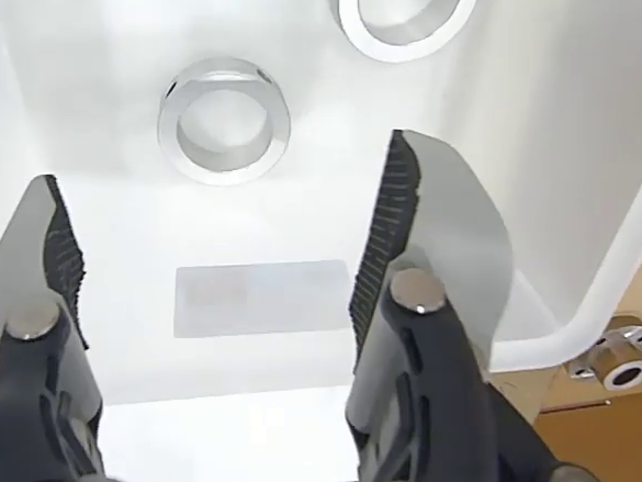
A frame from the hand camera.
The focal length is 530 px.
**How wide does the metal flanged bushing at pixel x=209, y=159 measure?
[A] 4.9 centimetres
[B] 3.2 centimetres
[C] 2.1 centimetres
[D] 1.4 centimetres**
A

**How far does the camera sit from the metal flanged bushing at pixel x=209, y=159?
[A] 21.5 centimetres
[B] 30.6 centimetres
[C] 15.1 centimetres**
A

